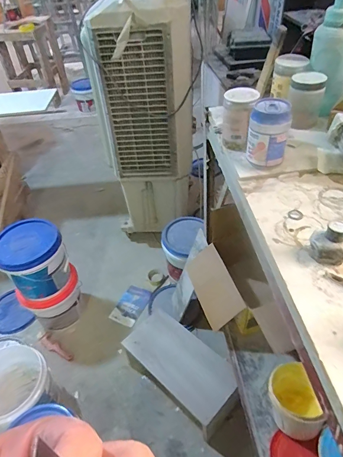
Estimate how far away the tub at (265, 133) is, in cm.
70.7
